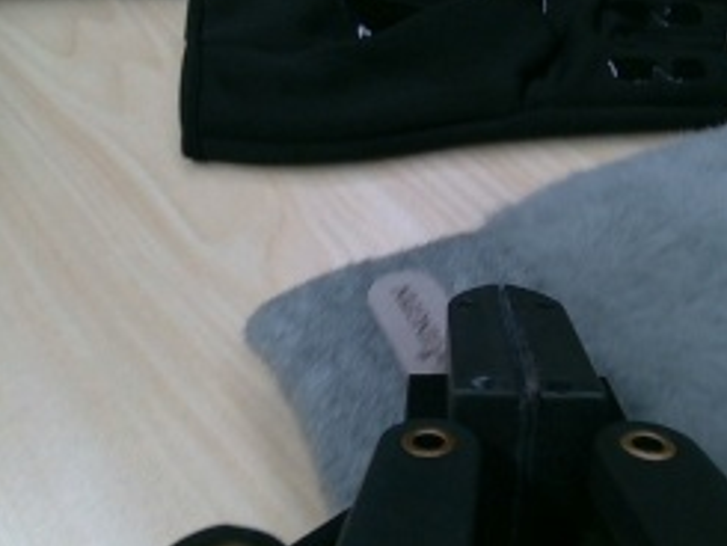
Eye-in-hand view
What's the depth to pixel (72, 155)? 22.5 cm.
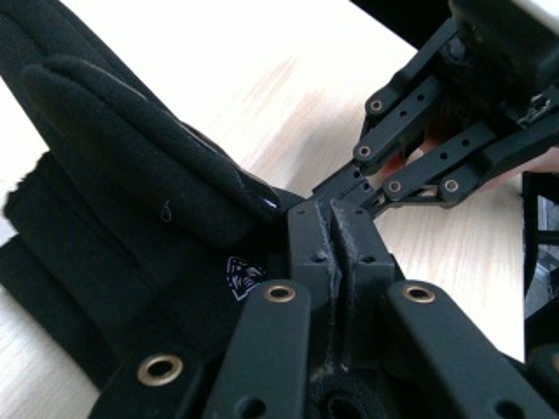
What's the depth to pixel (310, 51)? 29.4 cm.
